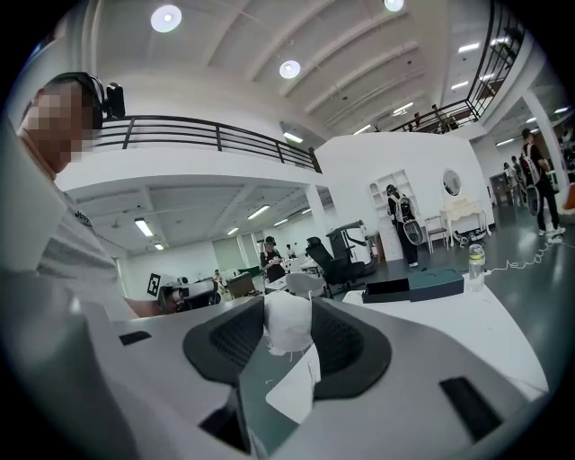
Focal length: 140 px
The range from the camera to the point at (340, 174) is 3.54 meters.
In terms of distance to the camera, between the point at (356, 155) and the point at (240, 155) the larger belongs to the point at (356, 155).
Checking the point at (256, 261) against the point at (276, 180), the one with less depth is the point at (276, 180).
The point at (172, 248) sits 4.64 meters from the camera.
